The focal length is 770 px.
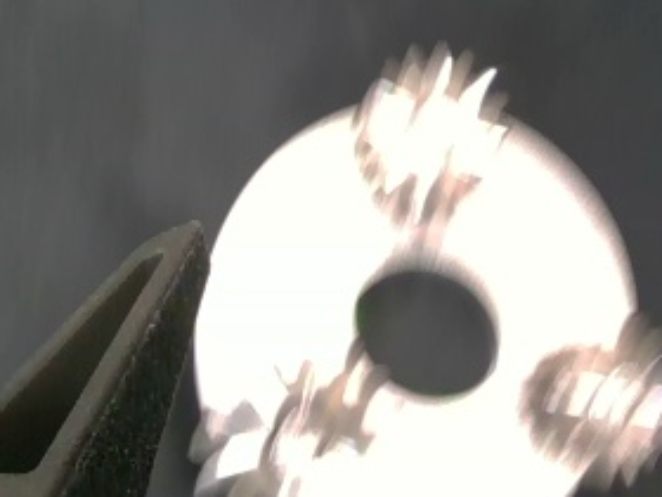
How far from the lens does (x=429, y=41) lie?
26.6 cm

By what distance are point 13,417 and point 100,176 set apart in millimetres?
158

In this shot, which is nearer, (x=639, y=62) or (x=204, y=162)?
(x=204, y=162)

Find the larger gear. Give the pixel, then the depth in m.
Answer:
(296, 453), 0.227 m

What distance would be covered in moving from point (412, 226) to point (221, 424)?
8.4cm

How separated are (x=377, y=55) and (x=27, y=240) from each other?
12.3 centimetres

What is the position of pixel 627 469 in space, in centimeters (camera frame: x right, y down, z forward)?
(9.9, 7.3, 24.2)

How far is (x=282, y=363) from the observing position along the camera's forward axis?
0.755 ft

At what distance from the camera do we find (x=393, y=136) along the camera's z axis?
233 millimetres

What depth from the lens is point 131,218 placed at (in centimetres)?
23.7

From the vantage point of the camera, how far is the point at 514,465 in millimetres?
233

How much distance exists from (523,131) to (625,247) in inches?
2.16

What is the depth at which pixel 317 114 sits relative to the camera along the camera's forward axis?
0.25 meters

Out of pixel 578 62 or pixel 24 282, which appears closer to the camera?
pixel 24 282

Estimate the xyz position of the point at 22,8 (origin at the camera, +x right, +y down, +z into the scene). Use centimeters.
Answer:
(-9.1, -7.2, 24.5)

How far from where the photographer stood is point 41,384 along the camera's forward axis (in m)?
0.09

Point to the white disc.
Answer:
(504, 240)

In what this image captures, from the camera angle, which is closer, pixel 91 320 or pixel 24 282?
pixel 91 320

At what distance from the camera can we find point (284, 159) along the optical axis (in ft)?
0.80
